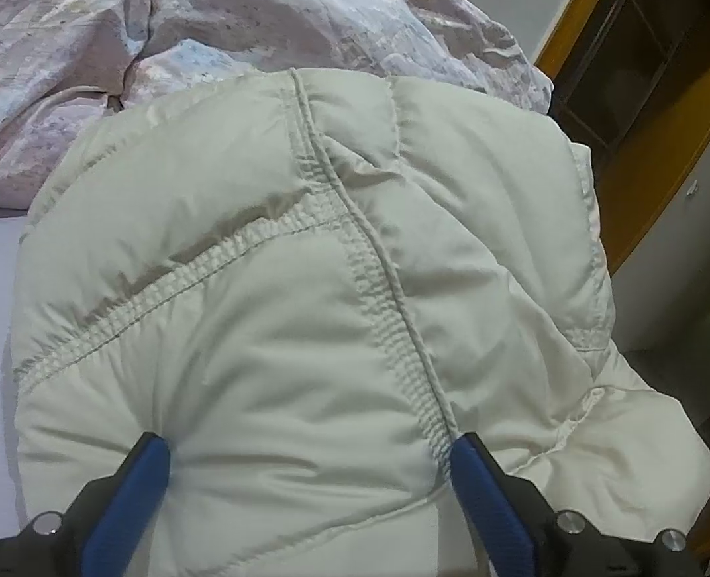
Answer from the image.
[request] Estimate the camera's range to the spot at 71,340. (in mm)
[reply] 110 mm
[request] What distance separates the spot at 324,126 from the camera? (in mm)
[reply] 129 mm
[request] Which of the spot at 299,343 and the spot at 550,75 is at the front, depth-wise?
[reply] the spot at 299,343
